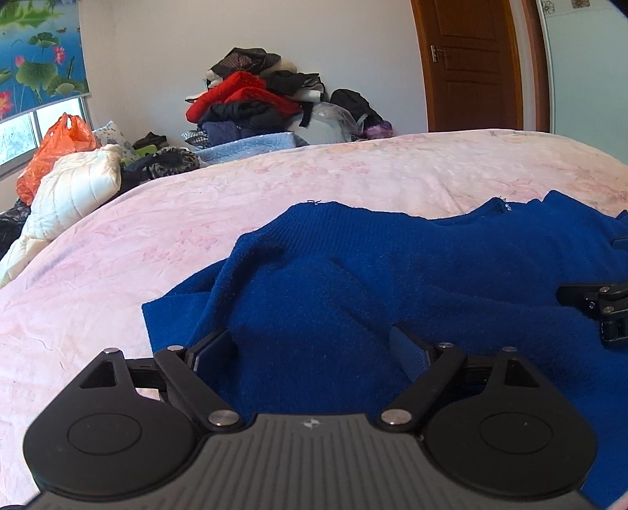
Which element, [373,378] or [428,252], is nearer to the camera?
[373,378]

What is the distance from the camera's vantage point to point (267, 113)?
1522 mm

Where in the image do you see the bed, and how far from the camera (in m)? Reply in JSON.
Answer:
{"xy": [118, 250], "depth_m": 0.332}

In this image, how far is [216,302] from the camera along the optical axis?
0.536ft

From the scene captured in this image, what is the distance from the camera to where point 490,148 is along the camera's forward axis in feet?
1.497

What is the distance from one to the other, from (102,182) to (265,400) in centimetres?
69.6

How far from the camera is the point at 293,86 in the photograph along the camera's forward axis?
1.627m

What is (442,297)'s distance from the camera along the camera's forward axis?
0.484ft

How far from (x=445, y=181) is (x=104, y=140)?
2261 millimetres

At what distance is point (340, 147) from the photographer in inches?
23.20

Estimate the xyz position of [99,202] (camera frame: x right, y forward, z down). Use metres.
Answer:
(-0.508, 0.567, -0.139)

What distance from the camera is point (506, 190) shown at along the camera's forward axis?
11.72 inches

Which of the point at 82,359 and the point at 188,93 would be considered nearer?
the point at 82,359

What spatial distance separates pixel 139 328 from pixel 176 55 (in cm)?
268.8

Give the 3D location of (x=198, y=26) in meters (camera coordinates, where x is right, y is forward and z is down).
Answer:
(-0.942, 1.747, -1.961)

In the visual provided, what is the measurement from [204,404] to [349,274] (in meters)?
0.128

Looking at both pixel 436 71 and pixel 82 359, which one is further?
pixel 436 71

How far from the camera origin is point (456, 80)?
179.4 cm
